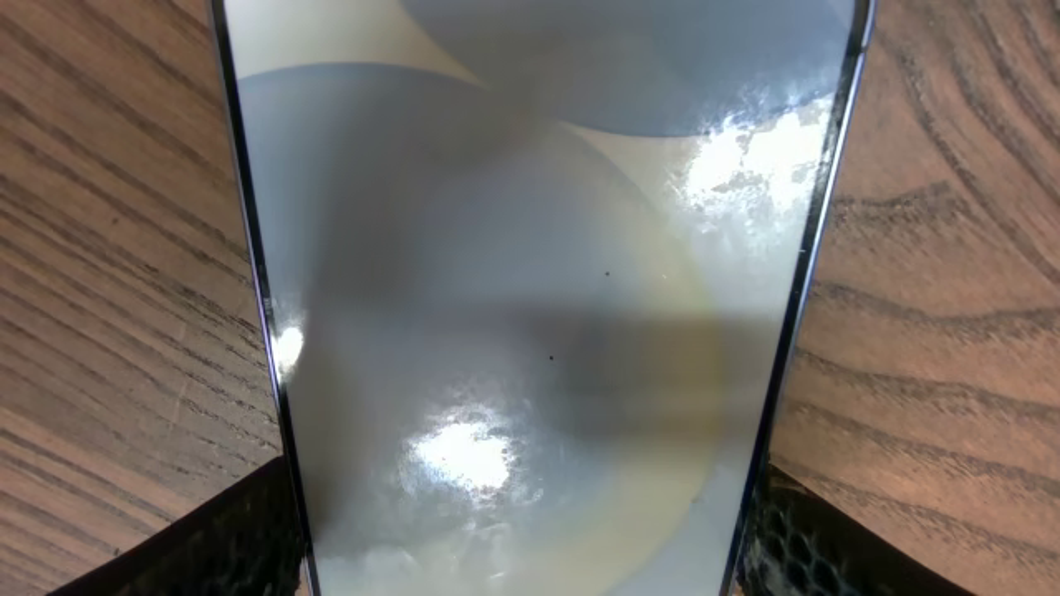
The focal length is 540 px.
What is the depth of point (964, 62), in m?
0.071
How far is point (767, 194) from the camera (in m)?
0.070
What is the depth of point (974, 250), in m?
0.080
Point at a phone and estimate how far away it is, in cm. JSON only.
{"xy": [535, 168], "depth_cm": 7.0}
